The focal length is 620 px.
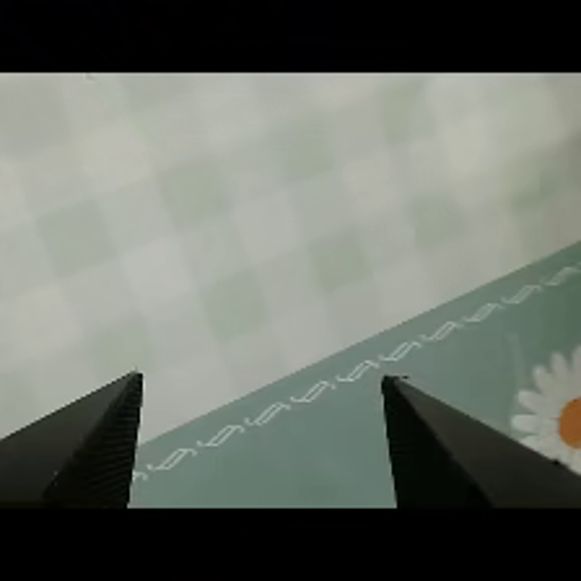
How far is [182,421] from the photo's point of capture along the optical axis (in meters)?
0.396

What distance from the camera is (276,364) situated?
1.336ft

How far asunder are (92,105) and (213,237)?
10.6 cm

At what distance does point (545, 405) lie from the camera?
1.498ft

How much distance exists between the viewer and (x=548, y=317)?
1.479 feet

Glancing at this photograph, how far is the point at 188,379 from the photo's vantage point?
0.395 m

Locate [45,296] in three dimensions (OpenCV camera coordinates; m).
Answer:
(-0.134, -0.002, 0.371)

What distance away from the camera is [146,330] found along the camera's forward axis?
0.387 meters

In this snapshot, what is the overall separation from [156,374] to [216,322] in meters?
0.049

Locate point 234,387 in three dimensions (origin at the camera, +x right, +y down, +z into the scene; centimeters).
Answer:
(-2.3, 5.6, 40.2)

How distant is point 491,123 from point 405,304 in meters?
0.137

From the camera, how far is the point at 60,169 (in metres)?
0.367

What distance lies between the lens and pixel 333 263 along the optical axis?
410mm

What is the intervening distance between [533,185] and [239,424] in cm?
26.2

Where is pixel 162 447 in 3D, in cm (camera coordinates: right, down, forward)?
(-6.9, 9.3, 39.4)

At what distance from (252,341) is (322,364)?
50mm

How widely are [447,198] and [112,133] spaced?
222 millimetres

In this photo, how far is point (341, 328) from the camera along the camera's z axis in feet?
1.363
